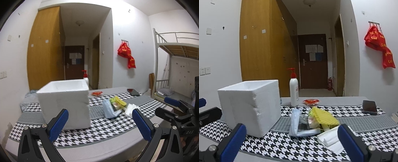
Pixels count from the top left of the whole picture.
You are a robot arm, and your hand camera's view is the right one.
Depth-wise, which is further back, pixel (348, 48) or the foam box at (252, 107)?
Pixel (348, 48).
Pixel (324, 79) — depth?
4.05 m.
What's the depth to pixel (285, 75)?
2.41 m.
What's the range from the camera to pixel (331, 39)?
3.47 m.
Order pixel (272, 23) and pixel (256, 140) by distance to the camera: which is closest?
Pixel (256, 140).
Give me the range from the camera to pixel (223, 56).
1.29 m.
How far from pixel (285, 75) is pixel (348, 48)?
1.41 m.
